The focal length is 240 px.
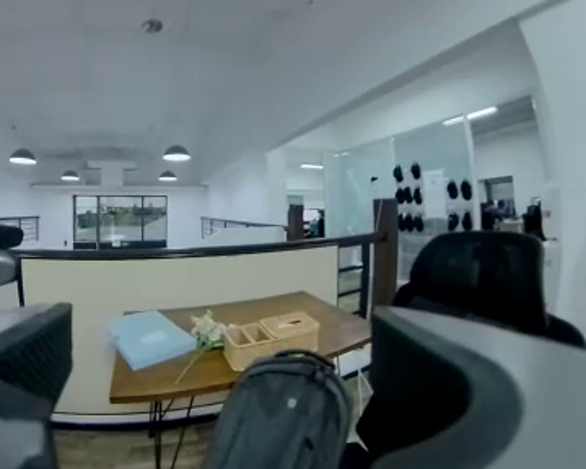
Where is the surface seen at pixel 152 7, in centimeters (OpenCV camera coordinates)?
(-139.3, -250.4, 166.5)

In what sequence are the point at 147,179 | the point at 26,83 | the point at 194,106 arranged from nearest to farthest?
the point at 26,83 → the point at 194,106 → the point at 147,179

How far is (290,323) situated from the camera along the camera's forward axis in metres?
0.893

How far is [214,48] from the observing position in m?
2.661

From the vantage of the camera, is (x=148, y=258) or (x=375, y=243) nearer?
(x=148, y=258)

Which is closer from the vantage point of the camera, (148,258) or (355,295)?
(148,258)

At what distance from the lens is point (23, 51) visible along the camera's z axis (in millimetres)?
1352

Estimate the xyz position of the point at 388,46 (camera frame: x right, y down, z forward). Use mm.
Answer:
(826, -1363, 1583)

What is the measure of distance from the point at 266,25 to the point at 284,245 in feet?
9.398

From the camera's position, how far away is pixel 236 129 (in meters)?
4.272

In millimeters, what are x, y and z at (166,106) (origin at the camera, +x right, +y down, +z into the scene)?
(-2394, -2509, 3931)

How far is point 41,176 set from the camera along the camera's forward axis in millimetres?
4226

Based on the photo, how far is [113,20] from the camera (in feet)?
5.314

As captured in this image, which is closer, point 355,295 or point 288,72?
point 355,295

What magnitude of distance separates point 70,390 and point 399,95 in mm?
4878

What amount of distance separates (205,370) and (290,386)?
0.923ft

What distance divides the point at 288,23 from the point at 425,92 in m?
2.154

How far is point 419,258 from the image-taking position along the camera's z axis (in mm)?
657

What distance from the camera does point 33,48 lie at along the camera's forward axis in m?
1.394

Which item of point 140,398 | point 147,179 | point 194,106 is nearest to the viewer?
point 140,398

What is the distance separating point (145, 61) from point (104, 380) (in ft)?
12.597

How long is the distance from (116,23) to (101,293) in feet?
10.103

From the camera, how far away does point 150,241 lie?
5815mm
